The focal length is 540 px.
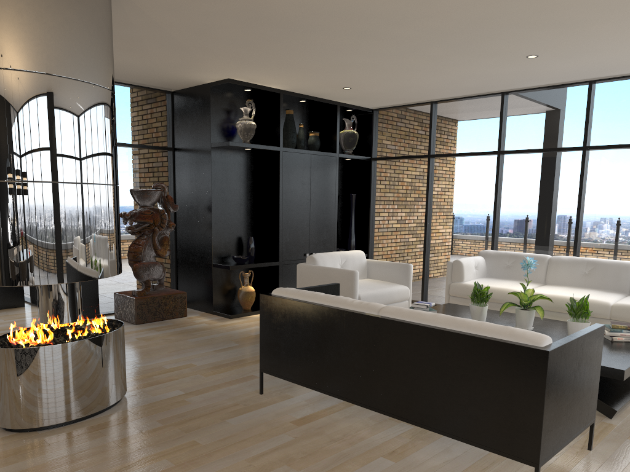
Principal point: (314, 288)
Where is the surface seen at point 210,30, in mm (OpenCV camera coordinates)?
(-832, -2057, 4332)

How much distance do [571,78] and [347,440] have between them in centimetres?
478

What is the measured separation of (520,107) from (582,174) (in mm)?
1129

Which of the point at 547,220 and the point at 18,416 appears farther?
the point at 547,220

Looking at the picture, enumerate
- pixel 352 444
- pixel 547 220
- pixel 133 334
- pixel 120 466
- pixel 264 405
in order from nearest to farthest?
1. pixel 120 466
2. pixel 352 444
3. pixel 264 405
4. pixel 133 334
5. pixel 547 220

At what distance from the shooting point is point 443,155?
281 inches

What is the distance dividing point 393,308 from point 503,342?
729 millimetres

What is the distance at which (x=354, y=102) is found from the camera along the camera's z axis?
7352 millimetres

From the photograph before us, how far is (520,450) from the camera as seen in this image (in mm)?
2614

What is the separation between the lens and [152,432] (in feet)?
10.8

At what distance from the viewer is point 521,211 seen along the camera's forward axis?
258 inches

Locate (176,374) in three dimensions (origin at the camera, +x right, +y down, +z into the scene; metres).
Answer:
(-1.12, 0.70, 4.39)

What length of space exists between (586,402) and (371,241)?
5.42 meters

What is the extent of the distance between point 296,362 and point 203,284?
11.1 ft

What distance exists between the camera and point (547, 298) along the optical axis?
4.52 m

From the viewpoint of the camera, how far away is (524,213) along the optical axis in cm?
653

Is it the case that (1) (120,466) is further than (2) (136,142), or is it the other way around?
(2) (136,142)

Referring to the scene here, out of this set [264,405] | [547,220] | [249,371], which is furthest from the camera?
[547,220]

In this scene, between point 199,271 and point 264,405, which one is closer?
point 264,405

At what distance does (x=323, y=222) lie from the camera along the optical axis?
7.40 metres

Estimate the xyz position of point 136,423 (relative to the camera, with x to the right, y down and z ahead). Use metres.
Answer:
(-1.12, 0.85, 3.43)

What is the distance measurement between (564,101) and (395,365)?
4573mm

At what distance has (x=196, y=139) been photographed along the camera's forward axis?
6.56m
